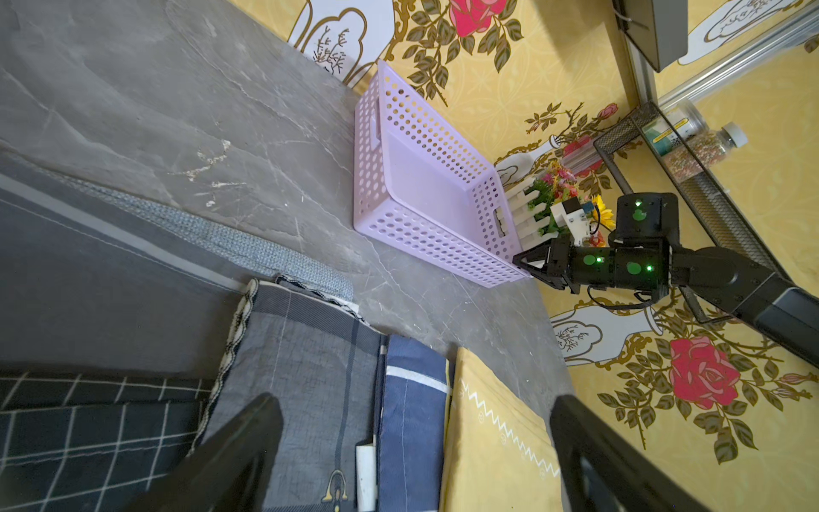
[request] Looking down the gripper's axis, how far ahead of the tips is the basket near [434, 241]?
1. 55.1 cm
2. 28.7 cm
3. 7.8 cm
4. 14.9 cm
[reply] 2. 28.7 cm
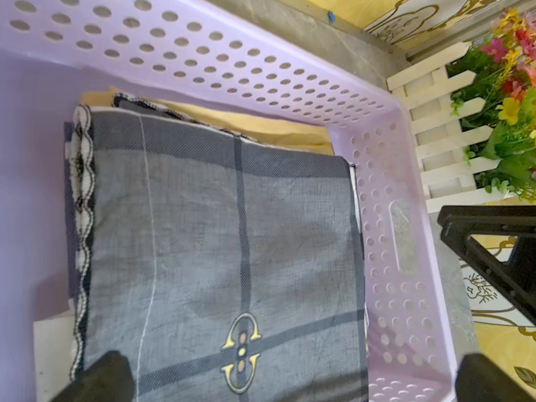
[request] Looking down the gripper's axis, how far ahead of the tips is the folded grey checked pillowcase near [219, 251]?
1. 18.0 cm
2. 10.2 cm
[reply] 2. 10.2 cm
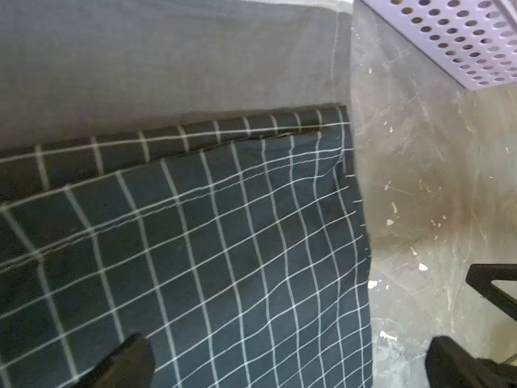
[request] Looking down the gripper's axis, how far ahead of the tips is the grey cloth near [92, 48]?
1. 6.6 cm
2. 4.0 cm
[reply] 1. 6.6 cm
